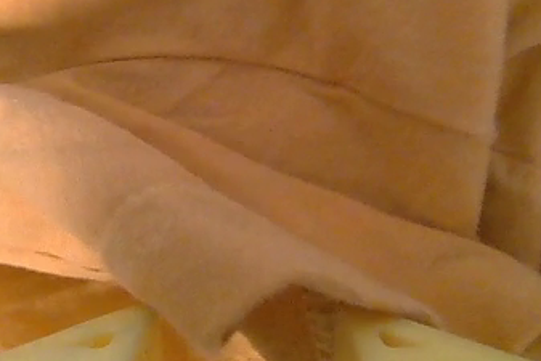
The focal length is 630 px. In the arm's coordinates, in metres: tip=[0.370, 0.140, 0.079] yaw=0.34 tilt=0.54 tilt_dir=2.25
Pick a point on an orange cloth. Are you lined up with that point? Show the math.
Orange cloth: at (217, 13)
Where the gripper would land: (254, 328)
Error right in the image ≈ -0.016 m
Error up in the image ≈ 0.058 m
Image right, in the arm's axes = (cos(yaw), sin(yaw)) = (cos(0.34), sin(0.34)) = (0.943, 0.333)
Image up, in the arm's axes = (-sin(yaw), cos(yaw)) = (-0.333, 0.943)
Move = error right * image right + error up * image up = -0.016 * (0.943, 0.333) + 0.058 * (-0.333, 0.943) = (-0.034, 0.049) m
Goal = tip + move = (0.370, 0.140) + (-0.034, 0.049) = (0.336, 0.189) m
Length of the move = sqrt((-0.034)^2 + 0.049^2) = 0.060 m
Lined up (within 0.02 m)? 0.060 >= 0.02, so no
